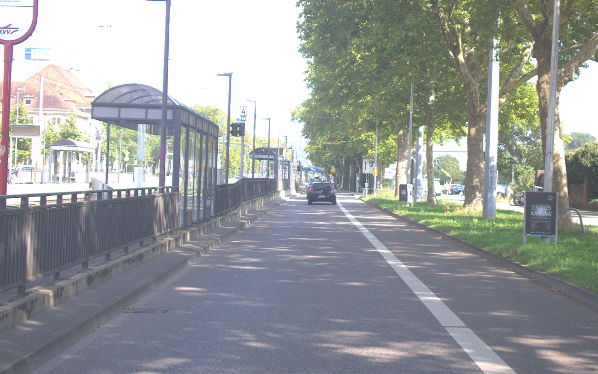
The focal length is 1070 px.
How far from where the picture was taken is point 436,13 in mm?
41040

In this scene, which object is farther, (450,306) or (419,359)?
(450,306)

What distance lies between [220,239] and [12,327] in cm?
1543

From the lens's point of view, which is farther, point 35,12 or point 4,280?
point 35,12

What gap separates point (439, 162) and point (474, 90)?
427 inches

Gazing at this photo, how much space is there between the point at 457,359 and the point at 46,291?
440cm

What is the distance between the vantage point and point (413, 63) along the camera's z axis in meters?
47.4

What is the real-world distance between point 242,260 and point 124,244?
5190mm

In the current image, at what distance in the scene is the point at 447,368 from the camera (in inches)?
344

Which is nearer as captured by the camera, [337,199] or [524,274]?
[524,274]

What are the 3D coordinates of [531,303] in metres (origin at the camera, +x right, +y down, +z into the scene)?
(2.96, 1.51, 13.46)

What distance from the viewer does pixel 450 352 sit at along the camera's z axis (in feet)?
31.4

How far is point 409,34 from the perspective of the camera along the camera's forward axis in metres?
40.0

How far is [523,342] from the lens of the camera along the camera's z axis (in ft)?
33.6

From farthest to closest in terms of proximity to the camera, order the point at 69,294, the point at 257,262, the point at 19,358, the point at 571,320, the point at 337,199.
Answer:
the point at 337,199
the point at 257,262
the point at 571,320
the point at 69,294
the point at 19,358

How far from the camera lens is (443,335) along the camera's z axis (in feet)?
34.9

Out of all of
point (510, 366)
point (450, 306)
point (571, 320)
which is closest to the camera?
point (510, 366)

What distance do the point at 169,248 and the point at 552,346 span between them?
31.7 feet

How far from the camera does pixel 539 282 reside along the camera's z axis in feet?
53.0

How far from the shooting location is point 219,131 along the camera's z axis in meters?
27.8

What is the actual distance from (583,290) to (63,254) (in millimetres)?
6711

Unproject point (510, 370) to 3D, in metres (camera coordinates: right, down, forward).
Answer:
(1.70, 1.49, 8.53)

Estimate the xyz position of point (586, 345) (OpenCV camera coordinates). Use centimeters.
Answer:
(269, 150, 994)
